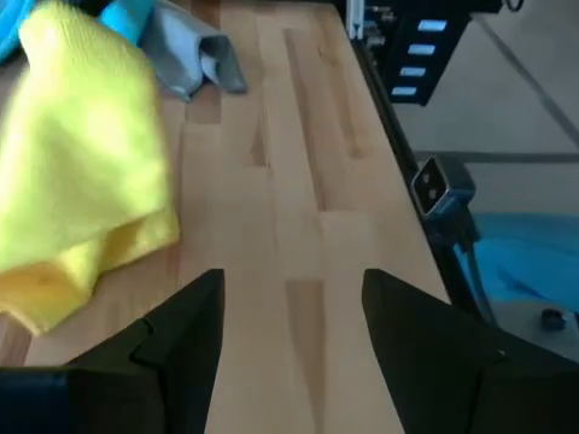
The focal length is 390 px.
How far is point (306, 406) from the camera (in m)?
0.257
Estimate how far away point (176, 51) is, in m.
0.466
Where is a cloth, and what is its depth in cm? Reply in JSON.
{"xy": [187, 48], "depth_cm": 45.7}
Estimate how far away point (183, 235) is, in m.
0.332
